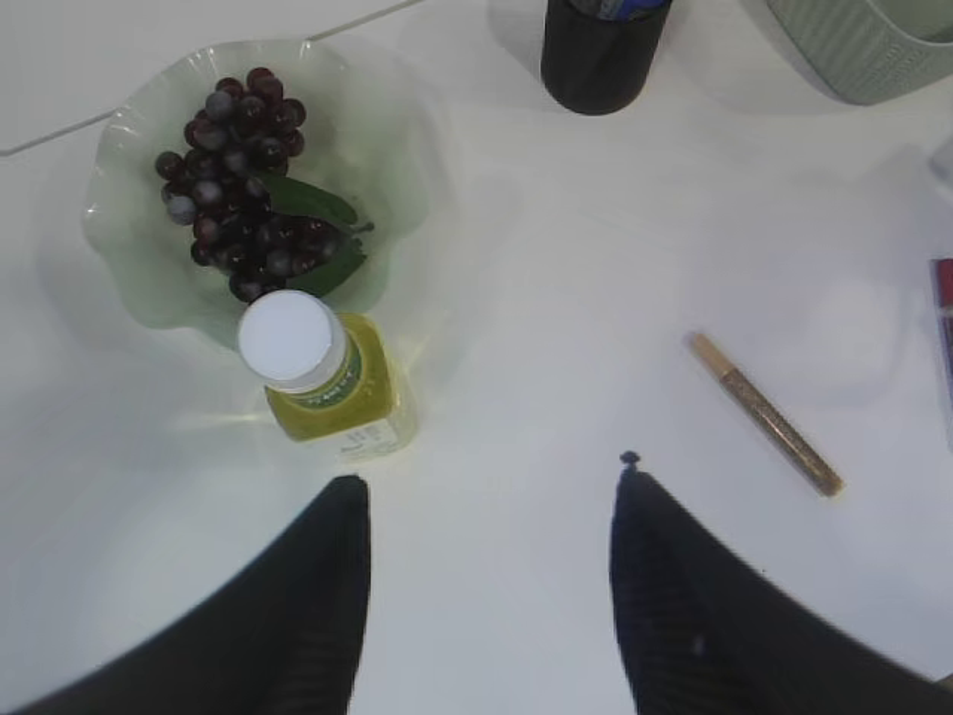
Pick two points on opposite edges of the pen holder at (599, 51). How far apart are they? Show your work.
Real span ≈ 7.9 cm
Opposite edges: (541, 58), (652, 58)
Span in the image = 652 − 541 = 111 px
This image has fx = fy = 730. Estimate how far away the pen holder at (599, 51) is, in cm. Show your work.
Depth = focal length × real span / span in the image = 730 × 7.9 / 111 = 52.0 cm
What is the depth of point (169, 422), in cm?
49.1
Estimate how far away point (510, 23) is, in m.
0.57
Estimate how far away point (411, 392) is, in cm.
49.4
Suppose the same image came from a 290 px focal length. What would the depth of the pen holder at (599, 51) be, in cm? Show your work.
Depth = focal length × real span / span in the image = 290 × 7.9 / 111 = 20.6 cm
